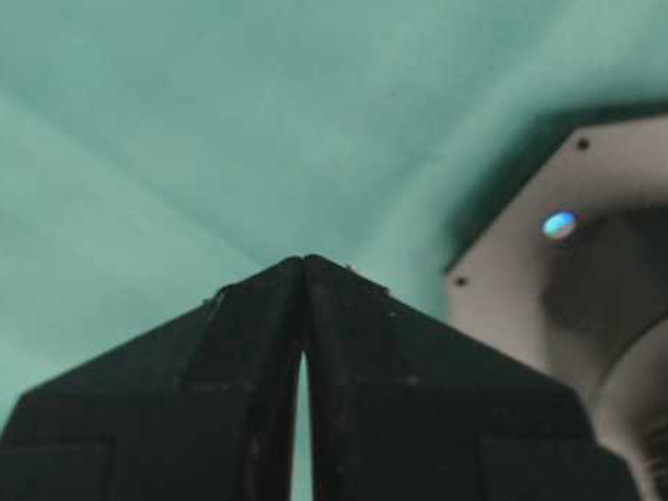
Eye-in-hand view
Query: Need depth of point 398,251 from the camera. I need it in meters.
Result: 0.427 m
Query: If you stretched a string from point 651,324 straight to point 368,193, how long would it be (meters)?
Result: 0.131 m
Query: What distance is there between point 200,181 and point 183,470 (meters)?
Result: 0.341 m
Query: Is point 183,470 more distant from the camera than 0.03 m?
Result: yes
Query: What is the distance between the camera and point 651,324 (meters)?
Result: 0.373 m
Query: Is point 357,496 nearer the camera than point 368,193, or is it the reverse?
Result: point 357,496
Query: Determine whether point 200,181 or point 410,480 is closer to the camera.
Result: point 410,480
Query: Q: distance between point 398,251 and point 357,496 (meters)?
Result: 0.350 m
